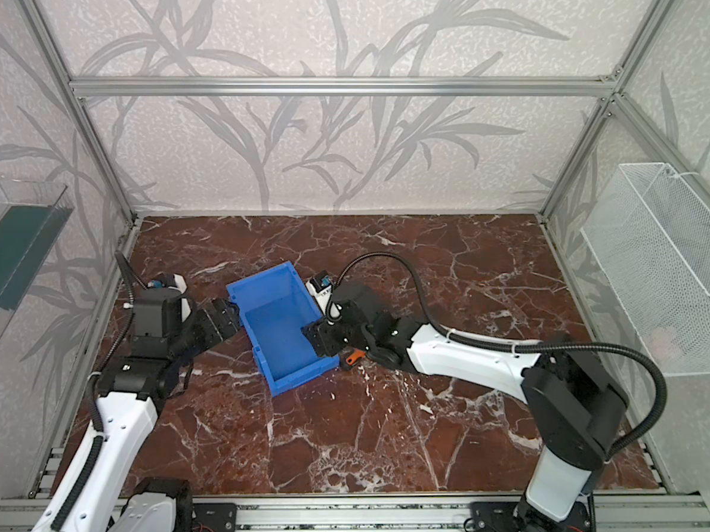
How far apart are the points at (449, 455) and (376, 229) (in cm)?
59.4
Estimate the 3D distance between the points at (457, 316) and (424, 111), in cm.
49.2
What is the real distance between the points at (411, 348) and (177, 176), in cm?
82.6
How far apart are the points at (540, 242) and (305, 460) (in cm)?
82.7
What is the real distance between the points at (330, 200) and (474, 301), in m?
0.476
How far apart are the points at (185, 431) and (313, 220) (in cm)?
62.4
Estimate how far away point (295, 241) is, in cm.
118.2
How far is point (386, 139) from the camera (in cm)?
110.0
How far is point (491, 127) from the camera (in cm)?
107.0
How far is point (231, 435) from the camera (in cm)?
85.7
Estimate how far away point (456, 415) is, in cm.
87.9
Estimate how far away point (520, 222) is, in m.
1.220
